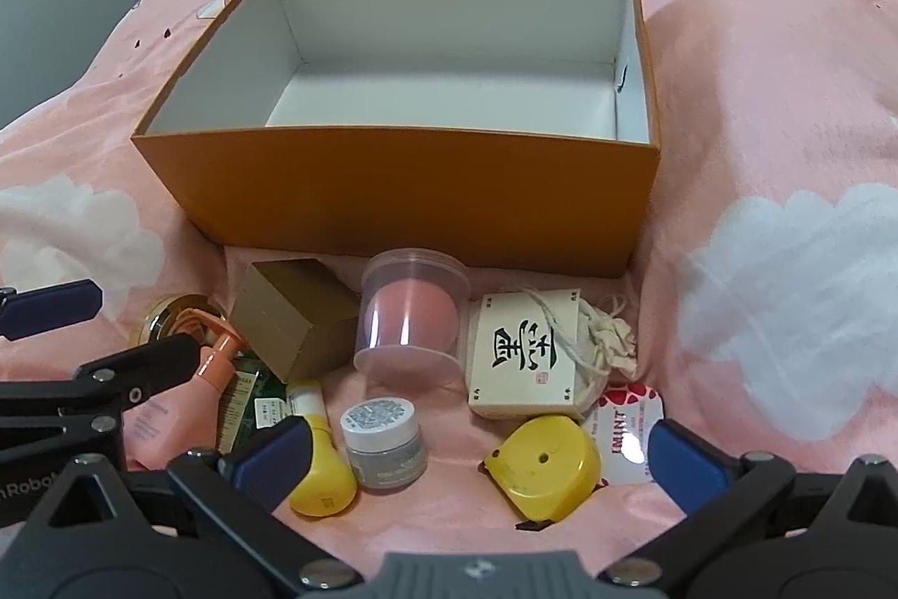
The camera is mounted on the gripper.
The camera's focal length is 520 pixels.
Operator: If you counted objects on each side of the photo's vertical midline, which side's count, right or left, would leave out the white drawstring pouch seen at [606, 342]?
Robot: left
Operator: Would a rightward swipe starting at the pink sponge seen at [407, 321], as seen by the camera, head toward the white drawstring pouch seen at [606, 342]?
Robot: yes
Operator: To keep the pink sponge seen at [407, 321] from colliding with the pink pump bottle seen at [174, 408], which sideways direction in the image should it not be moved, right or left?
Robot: left
